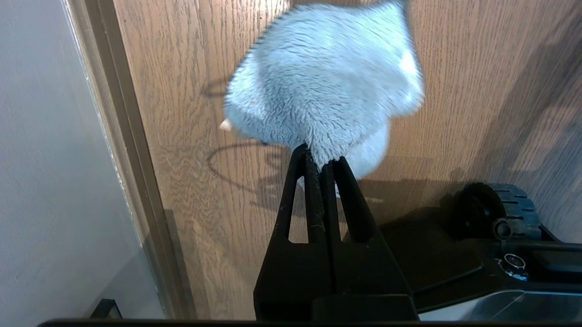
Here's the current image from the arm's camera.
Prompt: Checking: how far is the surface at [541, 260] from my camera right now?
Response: Estimated at 13.7 in.

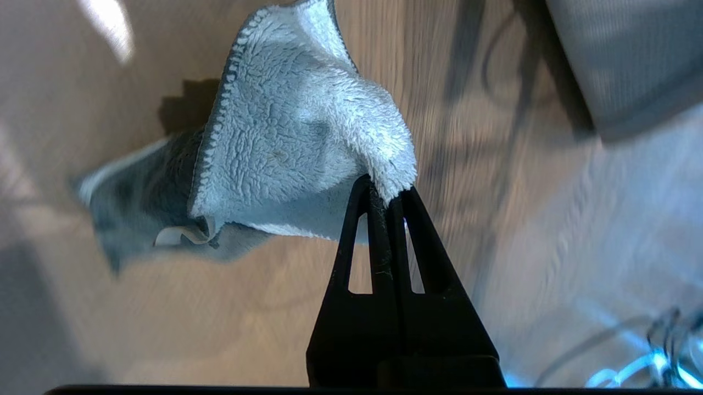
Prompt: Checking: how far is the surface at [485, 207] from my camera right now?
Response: Estimated at 15.1 in.

